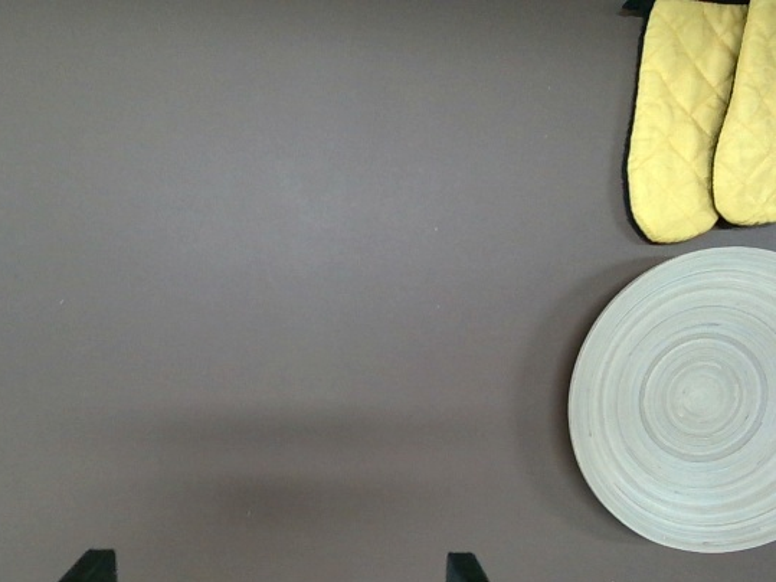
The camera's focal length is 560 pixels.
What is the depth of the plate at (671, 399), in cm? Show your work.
Physical size ≈ 28.2 cm
Edge pixels: (672, 260), (672, 546)
Size in the image = 546 - 260 = 286 px
Distance from the camera = focal length * physical size / size in the image = 560 * 28.2 / 286 = 55.2 cm
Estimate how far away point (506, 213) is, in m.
0.543
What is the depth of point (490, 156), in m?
0.538
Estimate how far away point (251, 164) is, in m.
0.535
